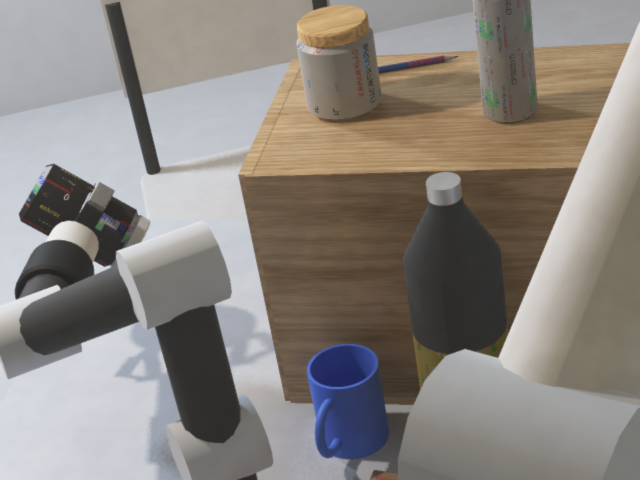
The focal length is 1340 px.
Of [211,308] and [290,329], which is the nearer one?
[211,308]

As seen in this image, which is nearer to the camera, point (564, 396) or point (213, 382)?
point (564, 396)

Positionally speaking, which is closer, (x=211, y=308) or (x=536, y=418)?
(x=536, y=418)

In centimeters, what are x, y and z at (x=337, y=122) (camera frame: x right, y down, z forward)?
(1.8, -11.8, 134.5)

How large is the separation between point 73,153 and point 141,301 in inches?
111.46

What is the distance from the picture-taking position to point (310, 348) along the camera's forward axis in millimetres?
1384

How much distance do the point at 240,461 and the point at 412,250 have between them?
0.240m

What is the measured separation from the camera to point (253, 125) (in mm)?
3770

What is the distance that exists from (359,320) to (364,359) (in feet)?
0.130

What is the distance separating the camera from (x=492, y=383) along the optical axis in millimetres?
674

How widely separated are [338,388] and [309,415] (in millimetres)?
125

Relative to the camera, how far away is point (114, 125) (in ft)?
12.792

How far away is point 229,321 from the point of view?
1574 millimetres

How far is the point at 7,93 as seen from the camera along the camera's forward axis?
4.031 metres

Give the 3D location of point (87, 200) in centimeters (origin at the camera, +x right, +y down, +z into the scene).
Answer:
(-24.5, -4.2, 141.8)

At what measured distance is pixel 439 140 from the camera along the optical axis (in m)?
1.284

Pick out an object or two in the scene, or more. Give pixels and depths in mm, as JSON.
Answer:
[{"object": "mug", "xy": [348, 408], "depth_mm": 1308}]

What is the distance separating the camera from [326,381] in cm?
136.6
